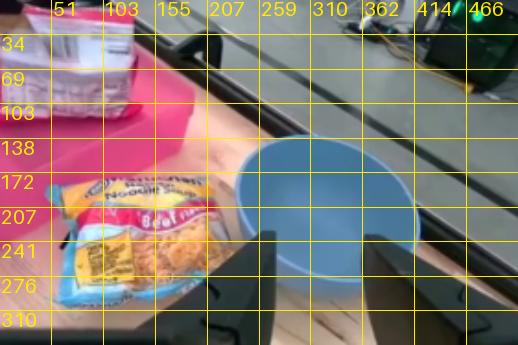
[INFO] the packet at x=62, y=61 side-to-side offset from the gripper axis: 209 mm left
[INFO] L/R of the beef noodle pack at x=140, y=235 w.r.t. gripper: Left
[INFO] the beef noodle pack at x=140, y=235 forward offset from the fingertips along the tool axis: 159 mm
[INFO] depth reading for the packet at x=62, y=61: 361 mm
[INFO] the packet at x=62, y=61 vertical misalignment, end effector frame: 29 mm up
